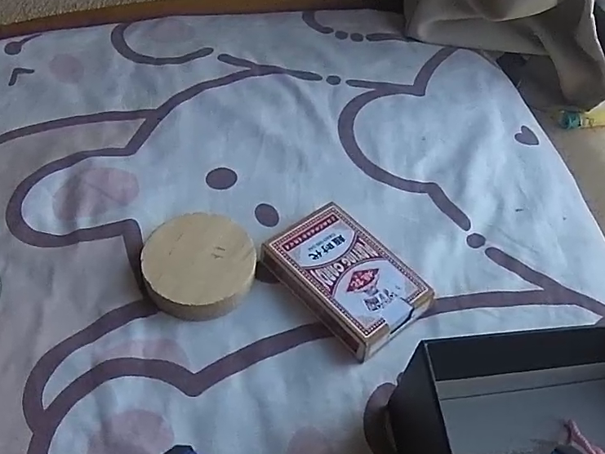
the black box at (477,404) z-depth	32 centimetres
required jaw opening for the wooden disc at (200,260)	6 centimetres
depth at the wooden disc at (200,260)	33 centimetres
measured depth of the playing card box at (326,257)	35 centimetres
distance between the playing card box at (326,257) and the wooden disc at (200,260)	7 centimetres
